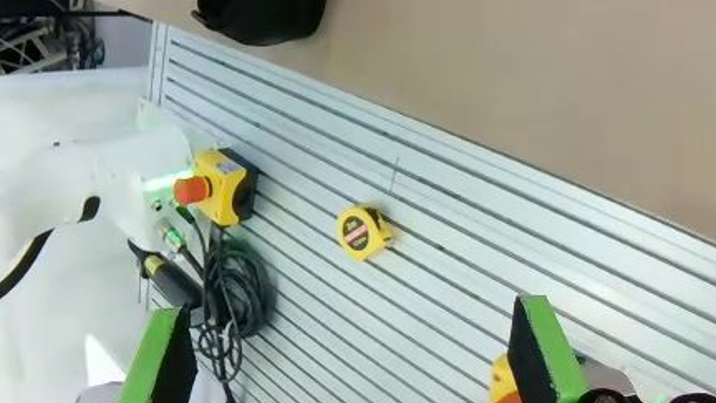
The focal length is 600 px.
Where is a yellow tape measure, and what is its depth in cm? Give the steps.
Pixel: (365, 234)
Edge pixels: (349, 210), (375, 252)
Span in the image = sqrt((375 - 349)^2 + (252 - 210)^2) = 49 px
True span ≈ 5.5 cm
Depth = focal length * true span / span in the image = 600 * 5.5 / 49 = 67.3 cm
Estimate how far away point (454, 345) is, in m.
0.61
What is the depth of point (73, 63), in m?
3.02
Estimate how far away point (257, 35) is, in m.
0.47
